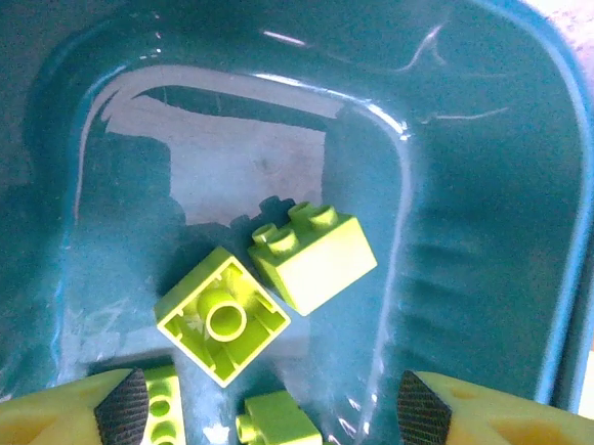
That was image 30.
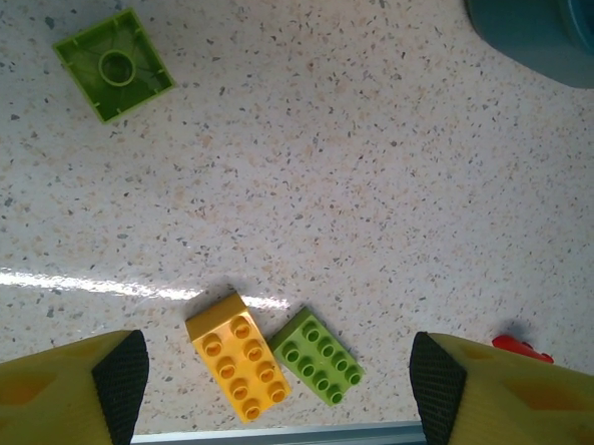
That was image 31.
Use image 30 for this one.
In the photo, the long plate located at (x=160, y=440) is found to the left of the gripper.
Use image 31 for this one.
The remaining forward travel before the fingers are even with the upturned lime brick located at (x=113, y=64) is 8.6cm.
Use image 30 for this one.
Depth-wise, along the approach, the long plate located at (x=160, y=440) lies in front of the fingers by 2.4cm.
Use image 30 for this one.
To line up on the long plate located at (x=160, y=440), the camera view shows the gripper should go down.
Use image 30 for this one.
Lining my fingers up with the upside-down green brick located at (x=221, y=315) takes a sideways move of 1.8cm left.
